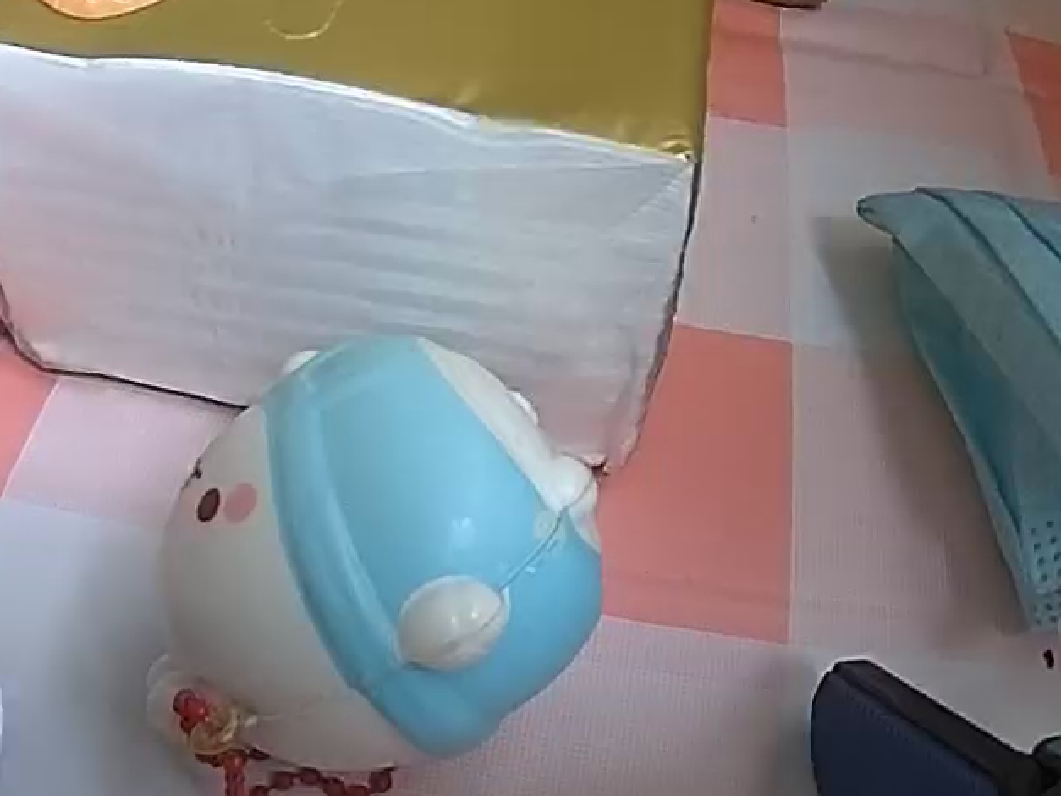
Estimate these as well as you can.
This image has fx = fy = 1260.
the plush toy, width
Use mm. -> 39 millimeters
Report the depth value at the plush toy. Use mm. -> 109 millimeters
